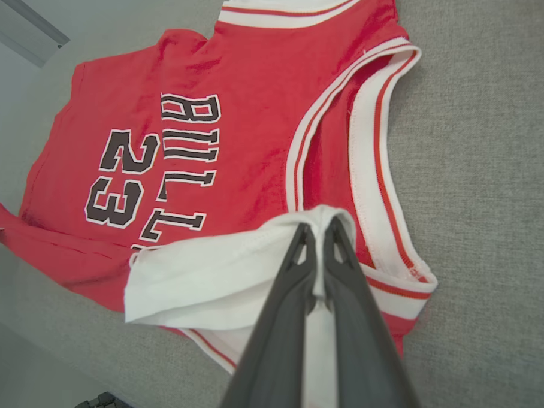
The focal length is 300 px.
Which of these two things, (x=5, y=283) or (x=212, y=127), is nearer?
(x=212, y=127)

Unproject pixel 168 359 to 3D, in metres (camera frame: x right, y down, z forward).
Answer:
(-0.071, 0.106, 0.211)

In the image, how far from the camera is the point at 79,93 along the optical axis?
390 millimetres

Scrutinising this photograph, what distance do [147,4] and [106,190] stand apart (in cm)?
32.7

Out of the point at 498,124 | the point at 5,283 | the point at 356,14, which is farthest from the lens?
the point at 5,283

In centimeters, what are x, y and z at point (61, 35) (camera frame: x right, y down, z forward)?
(-68.5, -55.1, 100.9)

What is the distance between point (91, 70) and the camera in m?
0.39

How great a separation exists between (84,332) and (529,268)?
1.056 feet

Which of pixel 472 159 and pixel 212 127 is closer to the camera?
pixel 472 159

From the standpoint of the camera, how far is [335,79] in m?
0.19

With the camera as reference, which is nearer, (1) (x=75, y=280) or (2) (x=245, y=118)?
(2) (x=245, y=118)

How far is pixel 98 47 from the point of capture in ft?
1.52

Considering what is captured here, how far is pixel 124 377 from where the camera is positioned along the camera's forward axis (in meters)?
0.23

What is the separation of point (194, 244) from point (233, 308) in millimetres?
37

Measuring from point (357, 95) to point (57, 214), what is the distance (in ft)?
1.02

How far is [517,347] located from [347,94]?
15.3 centimetres

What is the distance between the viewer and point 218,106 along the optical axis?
0.777 ft

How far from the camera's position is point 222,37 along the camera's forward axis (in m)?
0.26

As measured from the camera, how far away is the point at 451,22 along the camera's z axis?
170 millimetres

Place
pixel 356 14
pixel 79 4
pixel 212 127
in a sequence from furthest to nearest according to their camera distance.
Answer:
pixel 79 4 > pixel 212 127 > pixel 356 14

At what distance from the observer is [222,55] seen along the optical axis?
0.26m

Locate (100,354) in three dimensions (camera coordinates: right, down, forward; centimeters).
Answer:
(-13.8, 12.2, 25.3)

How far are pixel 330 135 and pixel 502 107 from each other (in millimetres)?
92
